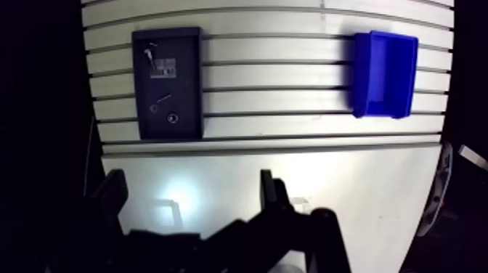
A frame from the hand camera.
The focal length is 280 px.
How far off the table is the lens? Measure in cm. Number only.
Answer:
51.7
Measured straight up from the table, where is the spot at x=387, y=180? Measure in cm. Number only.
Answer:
0.0
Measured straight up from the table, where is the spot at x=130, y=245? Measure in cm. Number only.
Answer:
44.0
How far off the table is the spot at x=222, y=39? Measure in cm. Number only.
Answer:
0.0
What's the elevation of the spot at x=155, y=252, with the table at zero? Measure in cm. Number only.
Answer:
44.3
